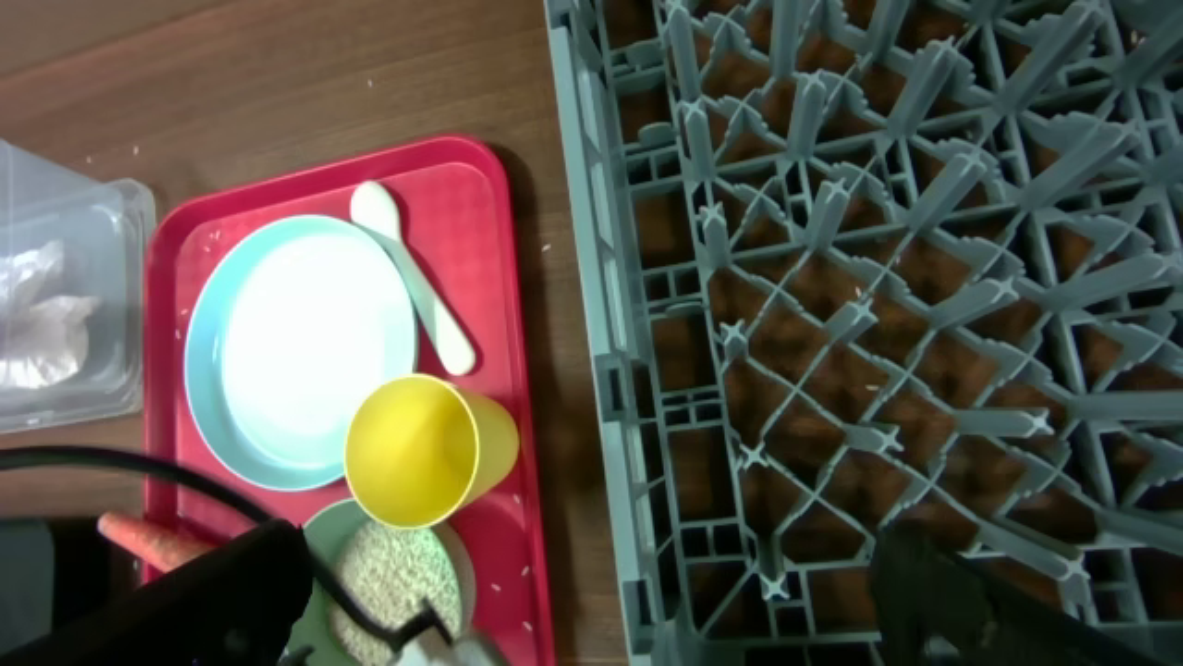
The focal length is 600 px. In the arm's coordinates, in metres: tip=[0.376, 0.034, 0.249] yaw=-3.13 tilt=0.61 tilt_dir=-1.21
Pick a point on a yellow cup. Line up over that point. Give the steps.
Yellow cup: at (433, 433)
Going straight down, the gripper lands at: (691, 456)
Offset right in the image ~ -0.154 m
Offset up in the image ~ 0.011 m
Image right, in the arm's axes = (cos(yaw), sin(yaw)) = (cos(-3.13), sin(-3.13)) = (-1.000, -0.012)
Image up, in the arm's axes = (-sin(yaw), cos(yaw)) = (0.012, -1.000)
Move = offset right * image right + offset up * image up = -0.154 * (-1.000, -0.012) + 0.011 * (0.012, -1.000) = (0.154, -0.009) m
New position = tip + move = (0.376, 0.034) + (0.154, -0.009) = (0.530, 0.025) m
Length of the move = sqrt(0.154**2 + (-0.009)**2) = 0.154 m
Already lined up (within 0.02 m)? 0.154 >= 0.02, so no
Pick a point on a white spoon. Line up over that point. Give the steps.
White spoon: at (372, 204)
Going straight down, the gripper lands at: (691, 456)
Offset right in the image ~ -0.210 m
Offset up in the image ~ 0.163 m
Image right, in the arm's axes = (cos(yaw), sin(yaw)) = (cos(-3.13), sin(-3.13)) = (-1.000, -0.012)
Image up, in the arm's axes = (-sin(yaw), cos(yaw)) = (0.012, -1.000)
Move = offset right * image right + offset up * image up = -0.210 * (-1.000, -0.012) + 0.163 * (0.012, -1.000) = (0.212, -0.160) m
New position = tip + move = (0.376, 0.034) + (0.212, -0.160) = (0.588, -0.126) m
Length of the move = sqrt(0.212**2 + (-0.160)**2) = 0.266 m
Already lined up (within 0.02 m)? 0.266 >= 0.02, so no
